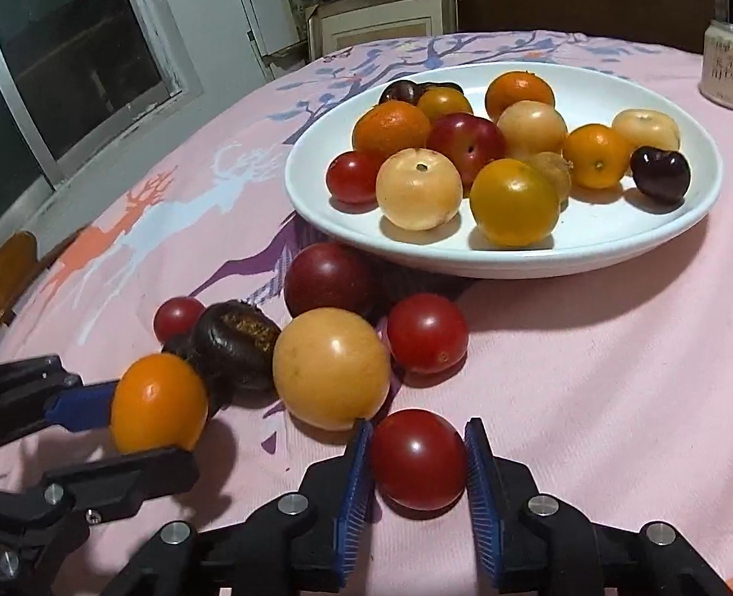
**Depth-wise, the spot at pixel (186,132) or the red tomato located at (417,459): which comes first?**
The red tomato located at (417,459) is closer to the camera.

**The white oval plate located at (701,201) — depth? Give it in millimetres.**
Somewhere near 117 millimetres.

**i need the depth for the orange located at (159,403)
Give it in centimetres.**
Close to 10.9 centimetres.

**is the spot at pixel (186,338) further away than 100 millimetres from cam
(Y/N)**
Y

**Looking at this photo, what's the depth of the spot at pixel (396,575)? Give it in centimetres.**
That's 9.7 centimetres.

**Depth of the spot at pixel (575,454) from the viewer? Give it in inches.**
It's about 4.1 inches away.

